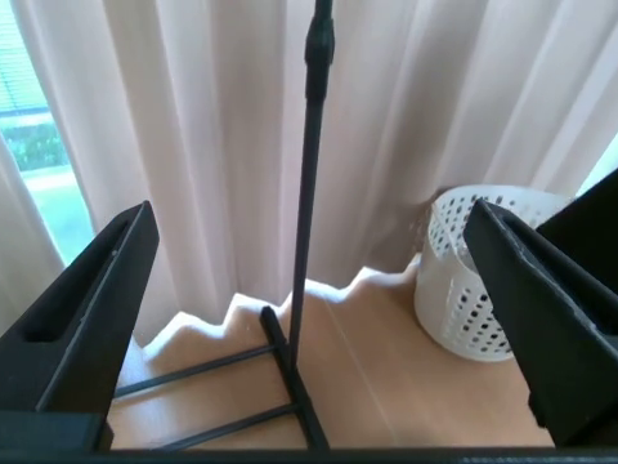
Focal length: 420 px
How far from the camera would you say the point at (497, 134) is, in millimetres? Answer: 1050 mm
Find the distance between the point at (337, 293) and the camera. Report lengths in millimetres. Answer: 1263 mm
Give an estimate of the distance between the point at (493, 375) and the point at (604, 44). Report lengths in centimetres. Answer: 81.3 cm
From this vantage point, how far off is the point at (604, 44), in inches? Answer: 37.8 in
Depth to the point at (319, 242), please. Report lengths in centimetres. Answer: 113.2 cm
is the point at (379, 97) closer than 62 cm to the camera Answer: No
